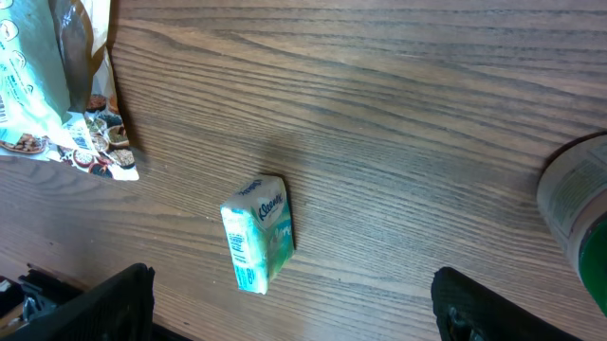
Prompt: Once the image is turned upside down by a half-turn rotation, is the green lid on the right or left of the tissue packet at pixel (256, 213)?
Response: left

Prompt: If the camera moved only as far as the tissue packet at pixel (256, 213) is away, would it still fall short of the green lid?
Response: no

Prompt: To have a horizontal scan of the image reach the tissue packet at pixel (256, 213) only after the green lid, should it begin at the left or right edge?
Response: right

